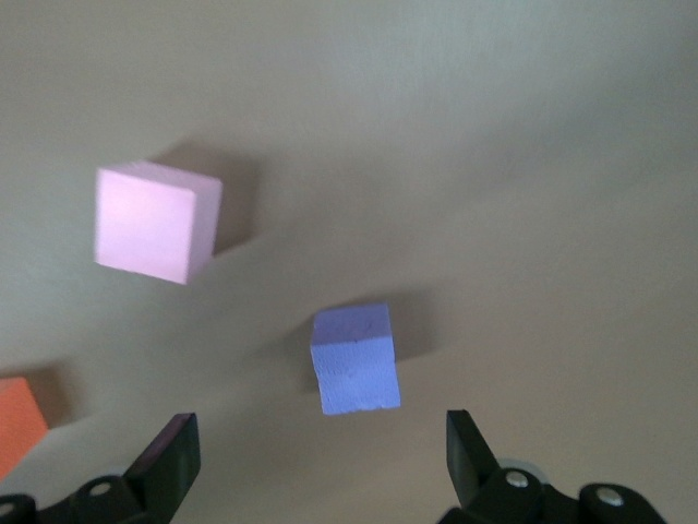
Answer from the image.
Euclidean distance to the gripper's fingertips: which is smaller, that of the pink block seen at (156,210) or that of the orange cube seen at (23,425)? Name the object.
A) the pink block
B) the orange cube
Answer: A) the pink block
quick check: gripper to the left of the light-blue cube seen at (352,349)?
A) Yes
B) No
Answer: A) Yes
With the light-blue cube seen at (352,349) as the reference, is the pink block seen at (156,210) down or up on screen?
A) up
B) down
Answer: A) up
